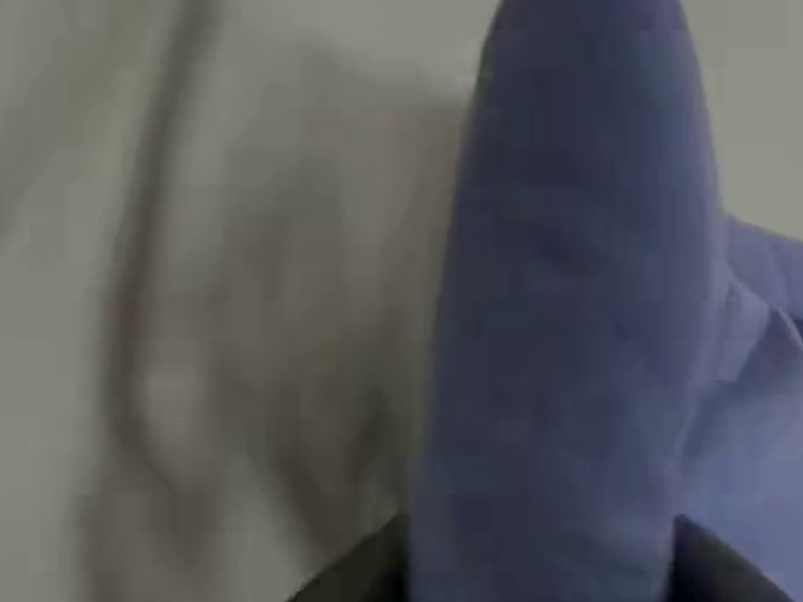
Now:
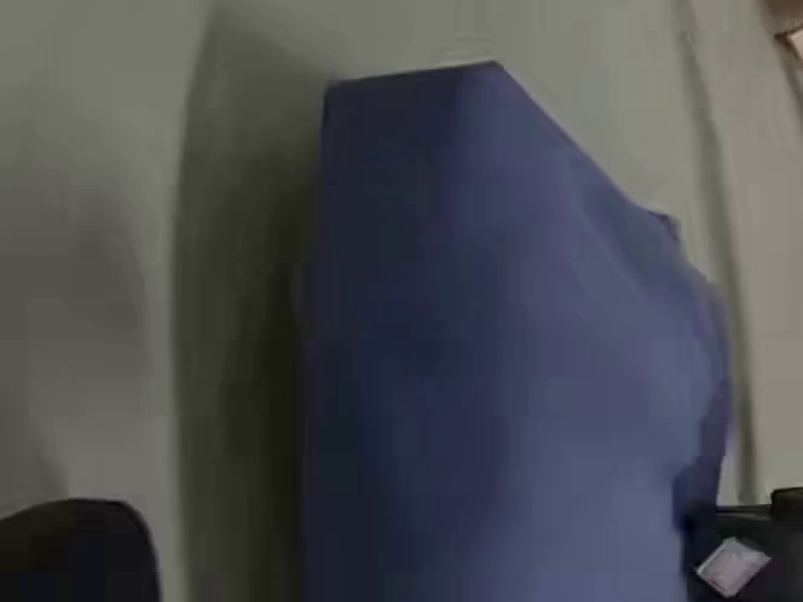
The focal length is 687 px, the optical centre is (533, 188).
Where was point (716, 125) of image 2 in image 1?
out of view
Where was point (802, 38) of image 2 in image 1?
out of view
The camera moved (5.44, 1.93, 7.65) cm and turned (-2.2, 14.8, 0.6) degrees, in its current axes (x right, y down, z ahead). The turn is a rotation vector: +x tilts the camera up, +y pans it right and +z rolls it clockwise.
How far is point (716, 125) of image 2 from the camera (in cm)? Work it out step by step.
In image 1: out of view, so can't triangulate
Depth by eye ≈ 47.1 cm
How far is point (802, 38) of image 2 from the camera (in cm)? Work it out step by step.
In image 1: out of view, so can't triangulate
Depth by eye ≈ 94.0 cm
